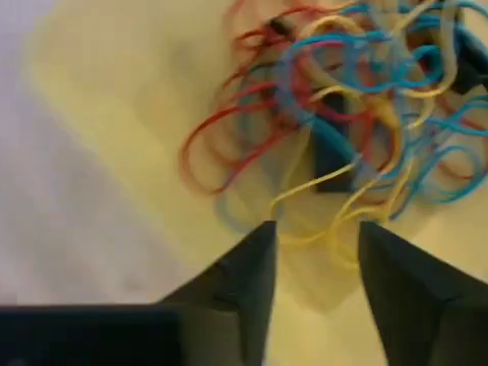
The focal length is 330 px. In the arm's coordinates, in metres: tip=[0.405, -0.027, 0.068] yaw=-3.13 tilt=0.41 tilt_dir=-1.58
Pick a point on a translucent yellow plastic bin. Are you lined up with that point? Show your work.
Translucent yellow plastic bin: at (129, 62)
Going straight down, the gripper lands at: (310, 223)
Offset right in the image ≈ -0.102 m
Offset up in the image ≈ 0.090 m
Image right, in the arm's axes = (cos(yaw), sin(yaw)) = (cos(-3.13), sin(-3.13)) = (-1.000, -0.012)
Image up, in the arm's axes = (-sin(yaw), cos(yaw)) = (0.012, -1.000)
Move = offset right * image right + offset up * image up = -0.102 * (-1.000, -0.012) + 0.090 * (0.012, -1.000) = (0.103, -0.089) m
Goal = tip + move = (0.405, -0.027) + (0.103, -0.089) = (0.508, -0.116) m
Length of the move = sqrt(0.103^2 + (-0.089)^2) = 0.136 m
Lined up (within 0.02 m)? 0.136 >= 0.02, so no
